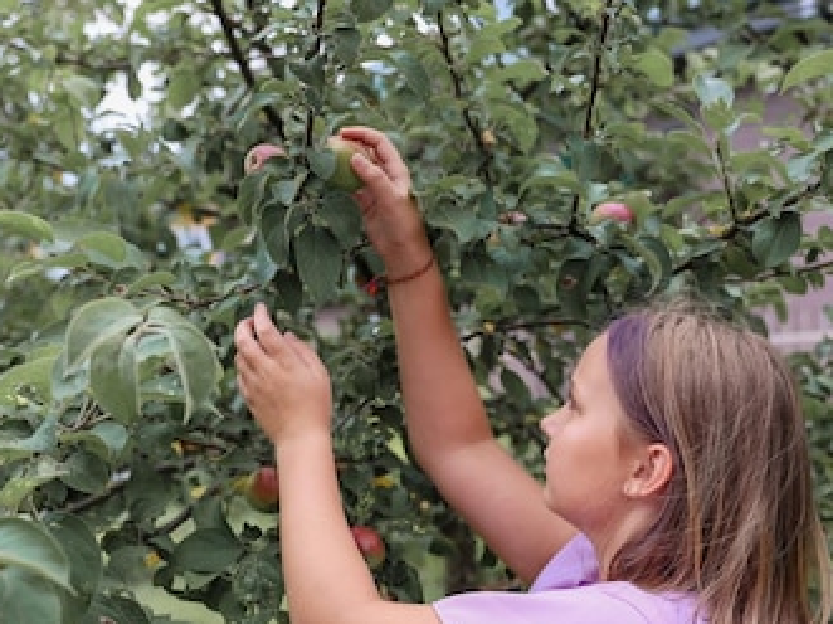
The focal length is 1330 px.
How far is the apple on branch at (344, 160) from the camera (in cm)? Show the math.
Edges: (342, 137), (345, 190)
Physical span ~ 6.1 cm
Span in the image = sqrt((345 - 342)**2 + (190 - 137)**2) = 53 px
Depth = focal length * physical span / span in the image = 1330 * 6.1 / 53 = 153.1 cm
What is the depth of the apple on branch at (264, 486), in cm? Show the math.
Edges: (262, 465), (262, 512)
Physical span ~ 6.1 cm
Span in the image = 512 - 465 = 47 px
Depth = focal length * physical span / span in the image = 1330 * 6.1 / 47 = 172.6 cm
